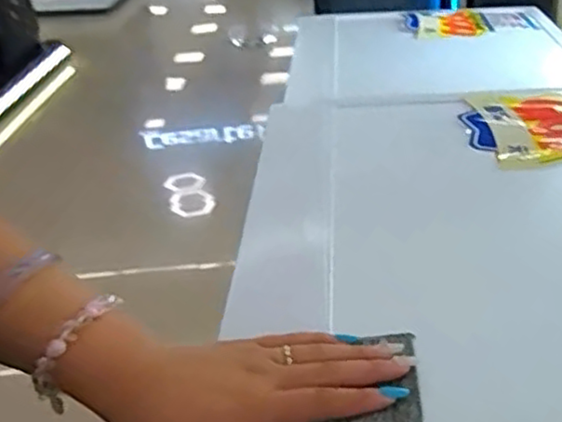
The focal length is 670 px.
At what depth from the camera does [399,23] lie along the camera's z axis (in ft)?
4.431

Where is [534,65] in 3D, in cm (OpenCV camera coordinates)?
(45.1, -26.0, 114.4)

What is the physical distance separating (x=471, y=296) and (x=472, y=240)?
0.065 m

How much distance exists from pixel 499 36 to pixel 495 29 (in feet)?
0.147

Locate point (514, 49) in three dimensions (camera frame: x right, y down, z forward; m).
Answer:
(0.432, -0.299, 1.198)

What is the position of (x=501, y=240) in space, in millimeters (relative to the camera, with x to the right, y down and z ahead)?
(240, 31, 697)

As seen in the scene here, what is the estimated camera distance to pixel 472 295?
681mm

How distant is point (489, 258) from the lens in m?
0.694

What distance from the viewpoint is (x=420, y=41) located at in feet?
4.277

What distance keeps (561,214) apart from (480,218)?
9.0 cm

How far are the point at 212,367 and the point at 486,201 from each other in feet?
1.411

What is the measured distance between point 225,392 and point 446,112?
1.680 ft

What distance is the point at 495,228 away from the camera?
2.310ft

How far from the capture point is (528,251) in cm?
67.8

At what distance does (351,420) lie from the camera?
0.384m

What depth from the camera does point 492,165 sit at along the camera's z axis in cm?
72.3

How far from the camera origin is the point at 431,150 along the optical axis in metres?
0.761
